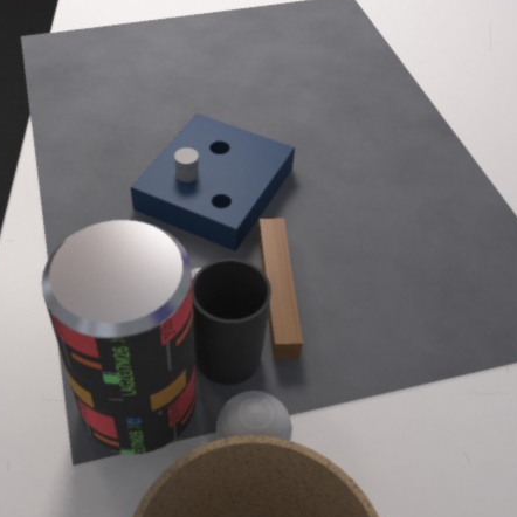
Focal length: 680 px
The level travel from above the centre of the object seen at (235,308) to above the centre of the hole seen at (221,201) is 11.0 centimeters.
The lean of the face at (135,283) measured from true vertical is 90°.
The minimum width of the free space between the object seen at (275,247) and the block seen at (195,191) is 0.7 centimeters.
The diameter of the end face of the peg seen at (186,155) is 1.6 centimeters.
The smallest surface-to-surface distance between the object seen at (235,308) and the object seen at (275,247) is 0.6 centimeters.
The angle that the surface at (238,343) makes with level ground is 89°.
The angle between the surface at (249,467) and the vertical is 4°.
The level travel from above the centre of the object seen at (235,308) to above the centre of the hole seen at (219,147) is 16.5 centimeters.
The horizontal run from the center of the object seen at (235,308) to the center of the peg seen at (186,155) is 13.9 centimeters.
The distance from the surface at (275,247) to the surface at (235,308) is 6.1 centimeters.
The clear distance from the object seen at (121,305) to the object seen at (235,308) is 0.6 centimeters.
